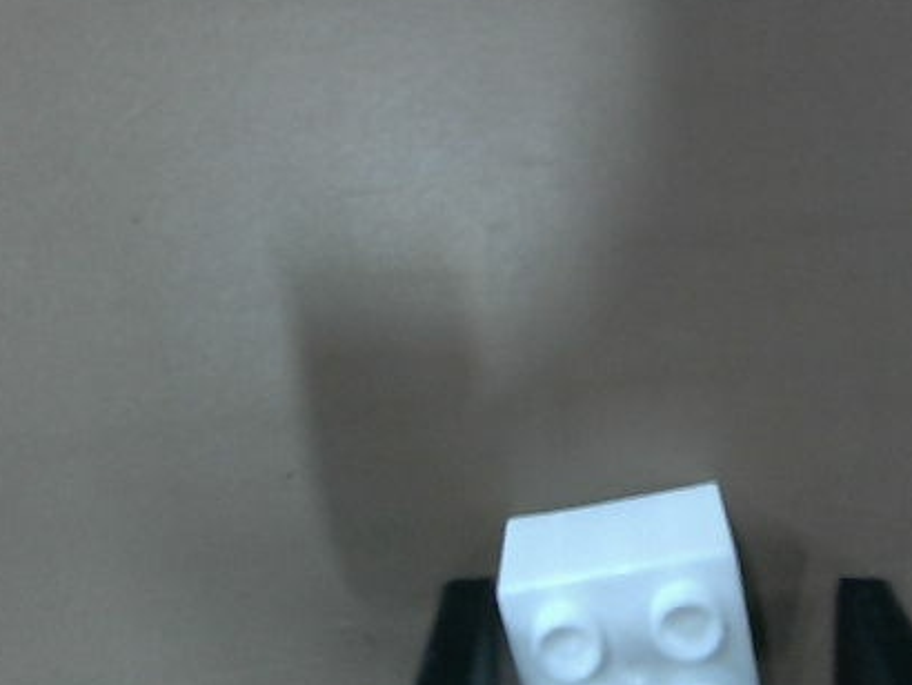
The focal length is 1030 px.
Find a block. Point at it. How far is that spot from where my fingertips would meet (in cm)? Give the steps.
Where the fingertips would meet: pixel (675, 625), depth ≈ 16.0 cm
Block: pixel (621, 590), depth ≈ 13.7 cm
Forward = object depth - fingertip depth = 13.7 - 16.0 = -2.3 cm
Right of the fingertips ≈ -0.9 cm
Down from the fingertips ≈ -1.3 cm
Straight-line distance = √(forward² + right² + down²) = √((-2.3)² + (-0.9)² + (-1.3)²) = 2.8 cm
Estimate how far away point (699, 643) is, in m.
0.136
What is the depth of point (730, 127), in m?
0.142
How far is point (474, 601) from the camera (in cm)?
14.6
